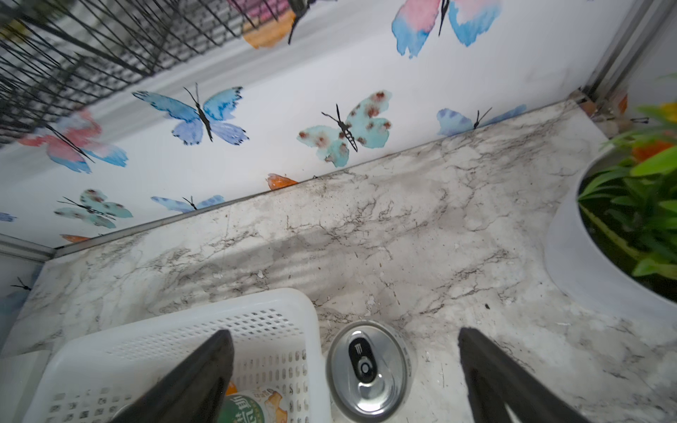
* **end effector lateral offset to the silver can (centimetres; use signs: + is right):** 1.9
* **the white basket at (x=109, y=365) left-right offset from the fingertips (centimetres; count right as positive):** -29.5
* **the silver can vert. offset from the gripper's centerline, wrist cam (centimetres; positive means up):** -6.4
